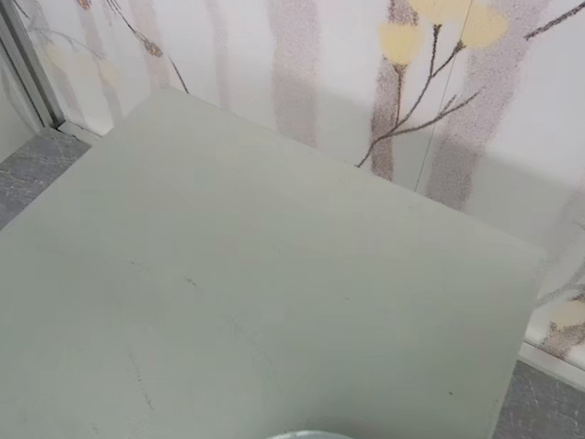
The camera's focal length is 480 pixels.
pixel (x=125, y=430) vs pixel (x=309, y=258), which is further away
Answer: Farther: pixel (x=309, y=258)
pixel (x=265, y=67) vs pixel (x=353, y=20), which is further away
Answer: Farther: pixel (x=265, y=67)
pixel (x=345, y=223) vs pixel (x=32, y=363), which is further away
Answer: Farther: pixel (x=345, y=223)
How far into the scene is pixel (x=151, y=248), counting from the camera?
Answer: Close to 20cm.
